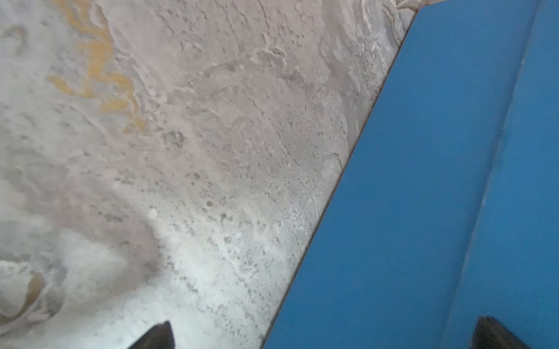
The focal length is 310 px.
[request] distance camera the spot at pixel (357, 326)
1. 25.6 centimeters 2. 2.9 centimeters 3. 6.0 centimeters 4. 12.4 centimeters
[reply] 4
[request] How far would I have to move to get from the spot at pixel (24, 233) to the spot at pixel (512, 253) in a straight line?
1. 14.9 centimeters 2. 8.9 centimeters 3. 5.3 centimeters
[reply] 1
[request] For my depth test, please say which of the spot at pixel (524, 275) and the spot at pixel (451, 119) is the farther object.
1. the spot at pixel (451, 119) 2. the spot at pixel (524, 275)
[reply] 1
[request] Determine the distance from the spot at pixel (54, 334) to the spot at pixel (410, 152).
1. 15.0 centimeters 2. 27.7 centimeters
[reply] 1
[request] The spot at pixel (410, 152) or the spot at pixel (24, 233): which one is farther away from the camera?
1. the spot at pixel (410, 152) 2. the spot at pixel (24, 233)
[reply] 1
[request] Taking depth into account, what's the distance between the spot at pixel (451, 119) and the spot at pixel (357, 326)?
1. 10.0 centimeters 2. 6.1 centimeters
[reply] 1
